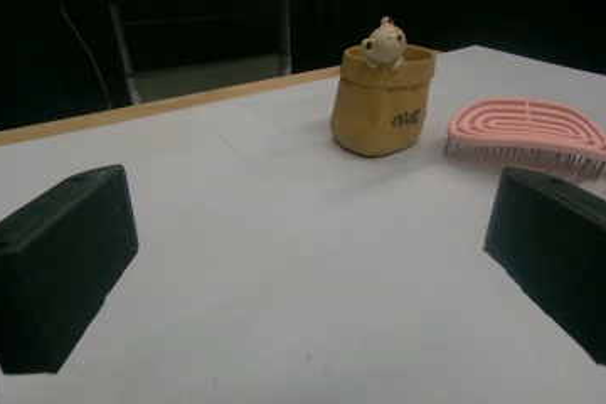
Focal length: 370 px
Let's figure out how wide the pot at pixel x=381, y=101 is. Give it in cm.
7.2cm
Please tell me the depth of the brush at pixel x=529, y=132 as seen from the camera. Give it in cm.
28.1cm
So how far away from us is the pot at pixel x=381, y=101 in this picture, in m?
0.285m
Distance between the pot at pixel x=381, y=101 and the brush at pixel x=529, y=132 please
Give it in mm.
117mm
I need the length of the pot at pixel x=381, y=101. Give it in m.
0.102m
